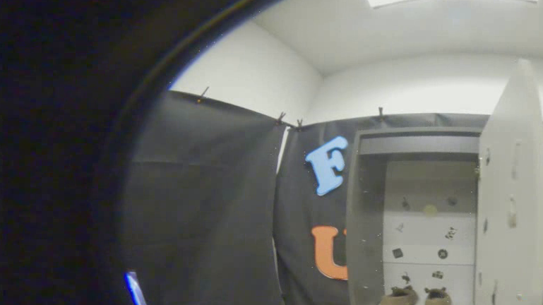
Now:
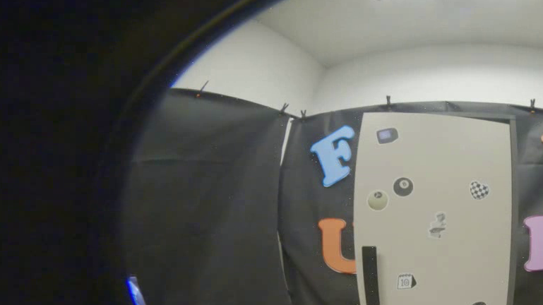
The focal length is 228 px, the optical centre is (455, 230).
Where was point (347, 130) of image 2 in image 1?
[341, 141]
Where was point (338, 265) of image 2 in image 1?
[330, 271]
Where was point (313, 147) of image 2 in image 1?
[308, 157]
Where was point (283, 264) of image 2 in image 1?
[273, 270]
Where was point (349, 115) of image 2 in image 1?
[343, 125]
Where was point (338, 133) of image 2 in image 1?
[332, 143]
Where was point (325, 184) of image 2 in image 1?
[319, 193]
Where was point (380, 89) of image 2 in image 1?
[374, 99]
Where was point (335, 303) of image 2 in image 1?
out of view
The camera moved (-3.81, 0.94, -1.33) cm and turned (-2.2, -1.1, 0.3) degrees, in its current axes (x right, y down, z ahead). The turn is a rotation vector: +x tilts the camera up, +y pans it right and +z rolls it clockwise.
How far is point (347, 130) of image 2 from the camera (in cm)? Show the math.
Match in image 1: (341, 141)
Lens distortion: too large to triangulate
Depth ≈ 103.6 cm
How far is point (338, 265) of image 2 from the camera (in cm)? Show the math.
Match in image 1: (330, 271)
Lens distortion: too large to triangulate
Depth ≈ 103.8 cm
